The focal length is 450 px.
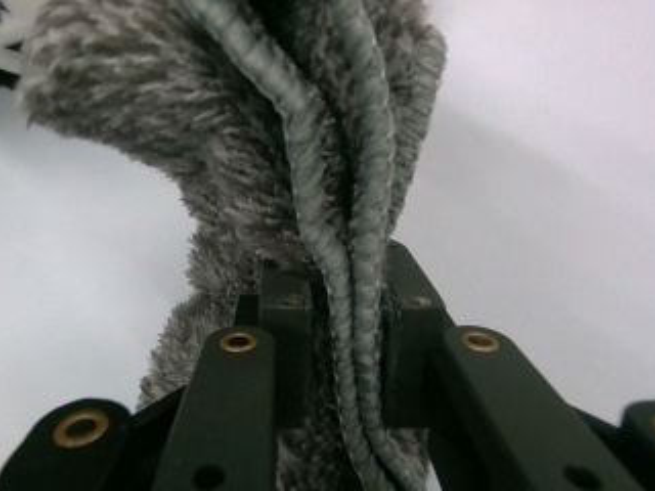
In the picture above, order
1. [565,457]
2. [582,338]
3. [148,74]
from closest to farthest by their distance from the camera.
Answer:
[565,457]
[148,74]
[582,338]

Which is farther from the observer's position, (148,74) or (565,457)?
(148,74)

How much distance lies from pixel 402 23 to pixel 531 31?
17.9cm

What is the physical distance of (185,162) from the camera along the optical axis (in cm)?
8.6

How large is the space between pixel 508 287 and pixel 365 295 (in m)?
0.102

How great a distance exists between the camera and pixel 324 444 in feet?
0.292

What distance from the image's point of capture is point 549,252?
6.62 inches

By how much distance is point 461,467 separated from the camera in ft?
0.213

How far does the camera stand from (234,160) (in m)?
0.081

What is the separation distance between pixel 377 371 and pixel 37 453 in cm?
5.4

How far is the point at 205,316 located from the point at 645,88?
0.204 metres

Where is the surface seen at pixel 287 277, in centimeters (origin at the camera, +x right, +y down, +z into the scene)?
(-0.8, 0.6, 8.6)

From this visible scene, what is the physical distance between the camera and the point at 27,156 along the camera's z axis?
0.704ft

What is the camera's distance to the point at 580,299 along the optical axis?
6.29 inches

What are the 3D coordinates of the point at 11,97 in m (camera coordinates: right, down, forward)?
(-0.176, -0.083, 0.234)

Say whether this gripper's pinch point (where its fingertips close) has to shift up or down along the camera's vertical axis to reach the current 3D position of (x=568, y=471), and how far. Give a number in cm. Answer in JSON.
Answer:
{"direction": "down", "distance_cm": 1.8}

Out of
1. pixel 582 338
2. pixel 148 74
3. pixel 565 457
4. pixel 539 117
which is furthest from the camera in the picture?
pixel 539 117

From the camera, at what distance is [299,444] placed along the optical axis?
3.51 inches

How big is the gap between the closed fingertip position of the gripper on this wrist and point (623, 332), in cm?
10.8

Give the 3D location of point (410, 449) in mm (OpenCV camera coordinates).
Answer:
(16, 40, 89)

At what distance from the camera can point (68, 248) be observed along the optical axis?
0.188 meters

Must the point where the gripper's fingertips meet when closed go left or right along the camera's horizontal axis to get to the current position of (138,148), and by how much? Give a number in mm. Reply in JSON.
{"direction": "left", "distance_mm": 37}

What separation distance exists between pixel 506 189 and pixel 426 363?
0.126 m

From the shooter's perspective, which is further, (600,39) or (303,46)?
(600,39)

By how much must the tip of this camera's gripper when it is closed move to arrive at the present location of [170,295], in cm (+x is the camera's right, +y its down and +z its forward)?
(-6.3, 1.4, 6.1)

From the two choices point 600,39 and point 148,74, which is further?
point 600,39
